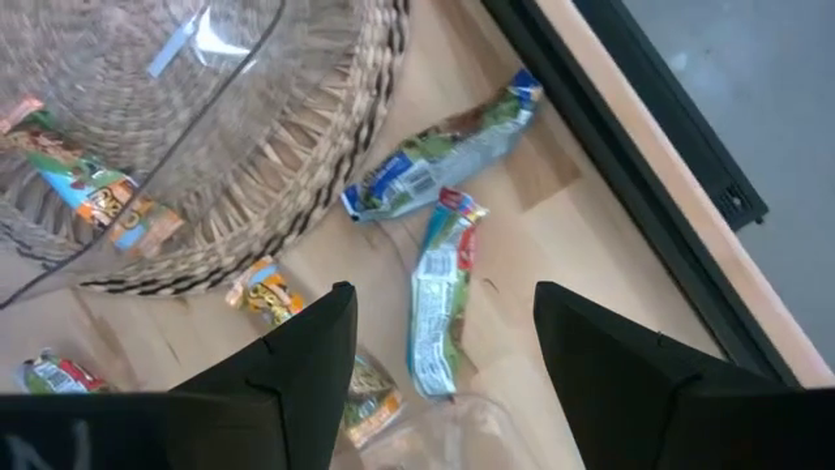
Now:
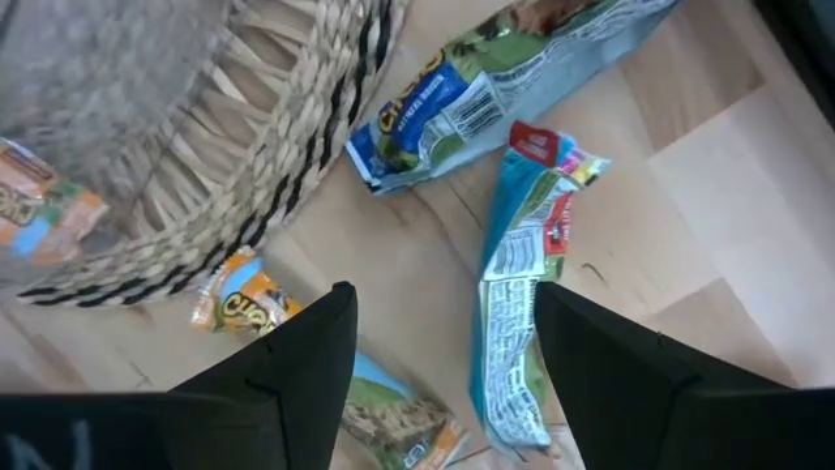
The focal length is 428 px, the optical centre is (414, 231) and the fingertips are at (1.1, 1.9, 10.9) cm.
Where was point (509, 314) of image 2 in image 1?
[432, 303]
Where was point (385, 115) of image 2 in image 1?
[366, 178]
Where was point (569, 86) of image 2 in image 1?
[473, 170]
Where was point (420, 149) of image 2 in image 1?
[384, 197]
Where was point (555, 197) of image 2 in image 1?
[460, 230]
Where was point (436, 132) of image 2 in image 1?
[395, 189]
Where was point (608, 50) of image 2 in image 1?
[493, 151]
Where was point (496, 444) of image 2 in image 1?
[420, 392]
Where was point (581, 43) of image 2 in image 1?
[477, 146]
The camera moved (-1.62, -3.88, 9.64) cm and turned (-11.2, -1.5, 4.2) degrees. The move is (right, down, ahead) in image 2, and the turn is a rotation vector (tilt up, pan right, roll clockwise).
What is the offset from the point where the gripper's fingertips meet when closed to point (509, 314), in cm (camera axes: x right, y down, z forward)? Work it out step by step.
Same point in image 1: (432, 303)
Lens distortion: small
With the camera's turn undone = (432, 303) rotated by (11.2, 1.5, -4.2) degrees = (445, 217)
Shift in y = 217 − 314 = -97 px
Pixels from centre = 217 − 231 = -14 px
Depth = (focal length × move down − pixels from centre × move ahead) / shift = (428 × (-3.88) − (-14) × 9.64) / (-97) = (-1660.64 − (-134.96)) / (-97) = -1525.68 / (-97) = 15.7 cm
Right of the camera = (x − centre x) × depth / focal length = (509 − 414) × 15.7 / 428 = 3.5 cm
Down from the camera = (y − centre y) × depth / focal length = (314 − 231) × 15.7 / 428 = 3.0 cm
Offset = (right, down, depth) − fingertips = (3.5, 3.0, 15.7) − (1.1, 1.9, 10.9) = (2.4, 1.1, 4.8) cm
If I closed now, would that point be between the fingertips? no
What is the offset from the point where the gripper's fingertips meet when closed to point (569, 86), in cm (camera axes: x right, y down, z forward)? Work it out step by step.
Same point in image 1: (473, 170)
Lens distortion: small
With the camera's turn undone = (473, 170) rotated by (11.2, 1.5, -4.2) degrees = (480, 76)
Shift in x = 480 − 569 = -89 px
Pixels from centre = 480 − 414 = 66 px
Depth = (focal length × move right − pixels from centre × move ahead) / shift = (428 × (-1.62) − 66 × 9.64) / (-89) = (-693.36 − 636.24) / (-89) = -1329.6 / (-89) = 14.9 cm
Right of the camera = (x − centre x) × depth / focal length = (569 − 414) × 14.9 / 428 = 5.4 cm
Down from the camera = (y − centre y) × depth / focal length = (86 − 231) × 14.9 / 428 = -5.0 cm
Offset = (right, down, depth) − fingertips = (5.4, -5.0, 14.9) − (1.1, 1.9, 10.9) = (4.3, -6.9, 4.0) cm
If I closed now, would that point be between the fingertips? no
